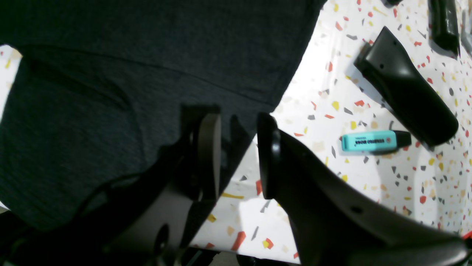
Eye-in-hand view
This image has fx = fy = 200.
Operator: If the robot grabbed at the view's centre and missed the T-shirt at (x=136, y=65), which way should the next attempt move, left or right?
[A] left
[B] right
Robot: A
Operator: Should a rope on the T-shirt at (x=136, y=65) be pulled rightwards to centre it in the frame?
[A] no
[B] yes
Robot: B
